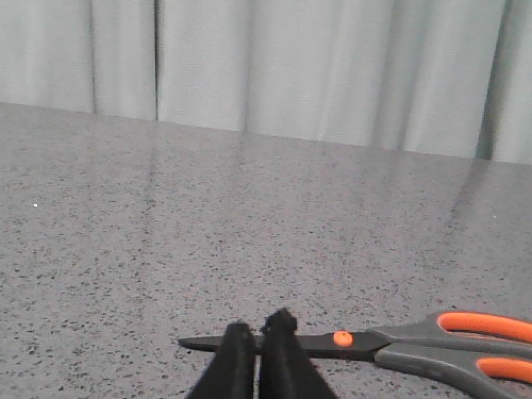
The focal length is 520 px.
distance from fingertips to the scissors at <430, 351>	17 cm
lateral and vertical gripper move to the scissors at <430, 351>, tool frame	right 9 cm, down 8 cm
